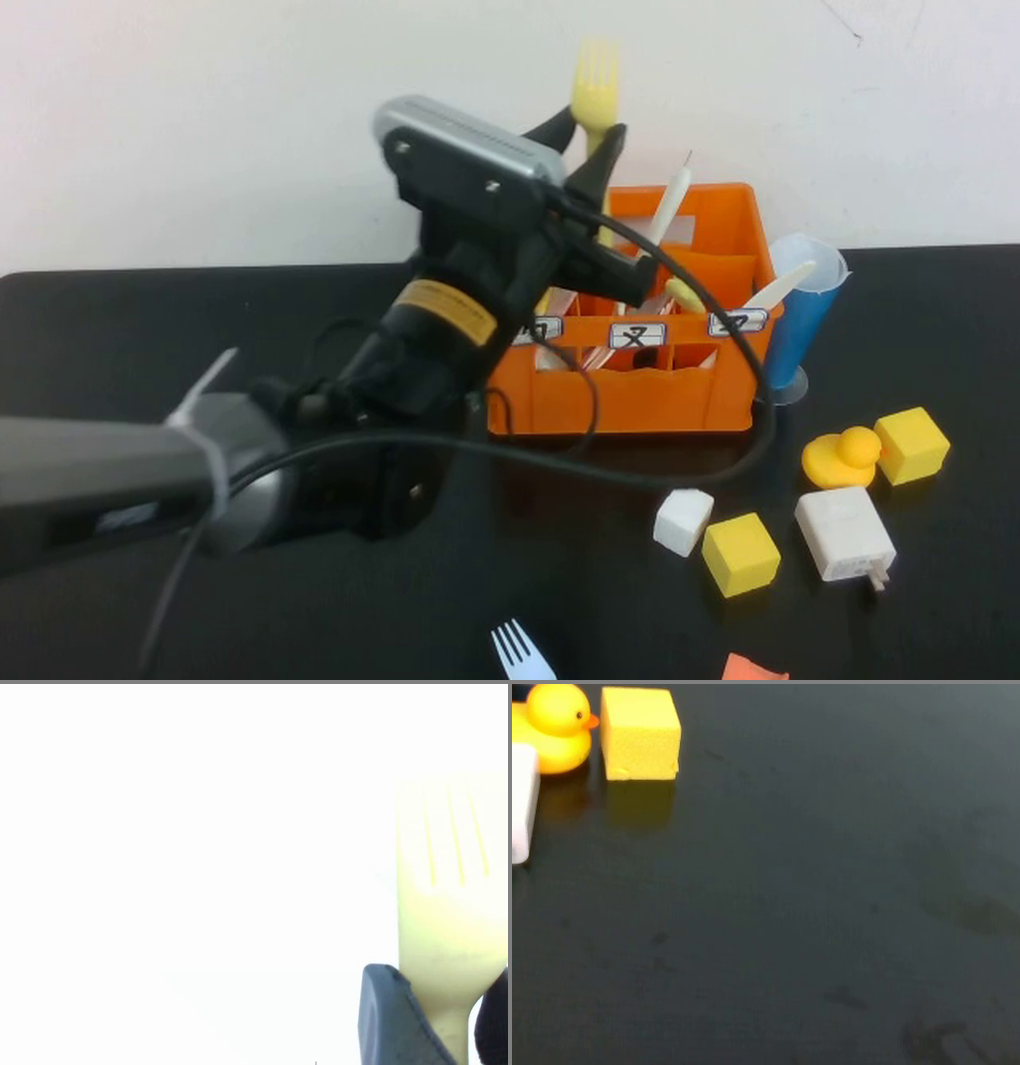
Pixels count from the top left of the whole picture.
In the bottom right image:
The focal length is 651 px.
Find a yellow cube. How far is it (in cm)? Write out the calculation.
Pixel: (640, 732)
Opposite edges: (640, 688), (640, 780)
Apparent size = 780 − 688 = 92 px
Actual size ≈ 6.4 cm
Depth = focal length × actual size / apparent size = 651 × 6.4 / 92 = 45.3 cm
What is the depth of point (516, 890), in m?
0.360
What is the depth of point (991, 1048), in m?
0.372
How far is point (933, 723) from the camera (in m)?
0.614
